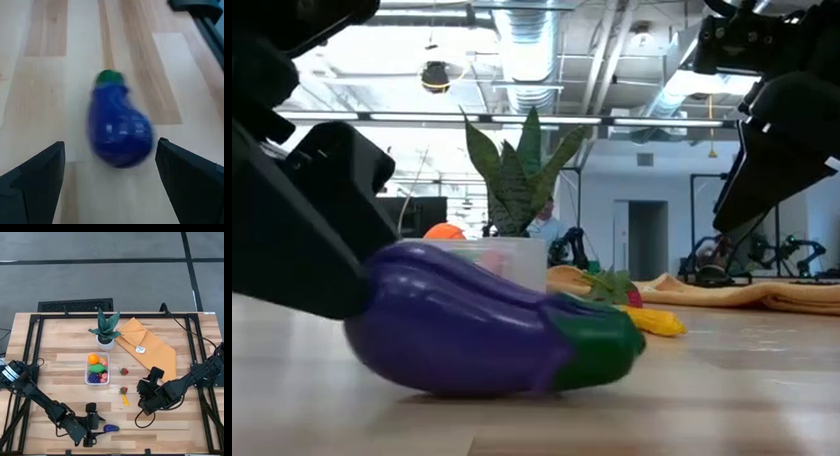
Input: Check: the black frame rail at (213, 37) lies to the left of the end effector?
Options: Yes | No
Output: No
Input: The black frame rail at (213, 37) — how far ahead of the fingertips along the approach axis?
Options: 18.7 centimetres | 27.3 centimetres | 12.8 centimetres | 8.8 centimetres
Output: 12.8 centimetres
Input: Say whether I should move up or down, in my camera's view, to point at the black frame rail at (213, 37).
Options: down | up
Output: up
